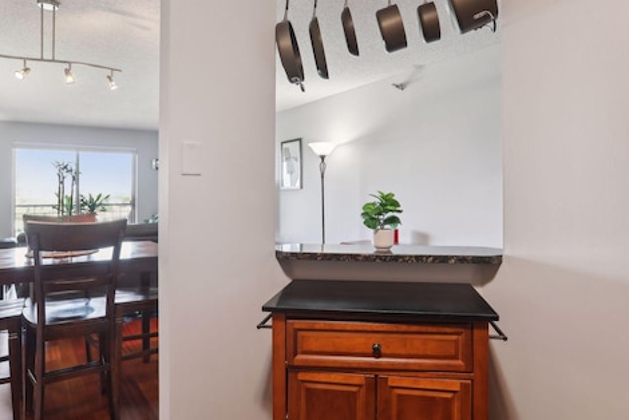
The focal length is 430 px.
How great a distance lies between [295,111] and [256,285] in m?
4.44

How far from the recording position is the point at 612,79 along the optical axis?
4.17 feet

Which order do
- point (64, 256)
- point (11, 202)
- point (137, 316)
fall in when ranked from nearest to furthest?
point (64, 256)
point (137, 316)
point (11, 202)

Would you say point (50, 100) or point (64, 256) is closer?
point (64, 256)

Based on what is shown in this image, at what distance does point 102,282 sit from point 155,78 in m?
2.61

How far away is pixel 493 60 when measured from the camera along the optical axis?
130 inches

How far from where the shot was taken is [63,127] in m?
7.15

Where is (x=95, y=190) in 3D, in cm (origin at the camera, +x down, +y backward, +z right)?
(-34, -749, -379)

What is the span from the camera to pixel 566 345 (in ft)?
4.58

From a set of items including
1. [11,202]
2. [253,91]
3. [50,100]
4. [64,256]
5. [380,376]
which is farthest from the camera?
[11,202]

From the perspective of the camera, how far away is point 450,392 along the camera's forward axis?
126 centimetres

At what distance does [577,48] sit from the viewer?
135 centimetres

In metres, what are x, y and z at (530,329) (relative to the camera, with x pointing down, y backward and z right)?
(0.41, -1.49, 0.75)

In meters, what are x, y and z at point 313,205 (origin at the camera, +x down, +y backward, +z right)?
(-0.06, -5.45, -0.01)

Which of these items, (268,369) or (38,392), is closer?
(268,369)

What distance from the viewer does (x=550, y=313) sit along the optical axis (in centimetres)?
144

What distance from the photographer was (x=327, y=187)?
520 cm

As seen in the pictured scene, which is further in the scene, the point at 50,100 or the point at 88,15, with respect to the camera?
the point at 50,100

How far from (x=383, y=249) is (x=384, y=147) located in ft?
9.17

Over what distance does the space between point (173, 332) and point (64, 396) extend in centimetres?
165

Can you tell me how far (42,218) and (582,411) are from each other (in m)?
3.62

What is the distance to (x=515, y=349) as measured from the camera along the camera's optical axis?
1.54m

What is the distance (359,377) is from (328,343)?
0.13 meters
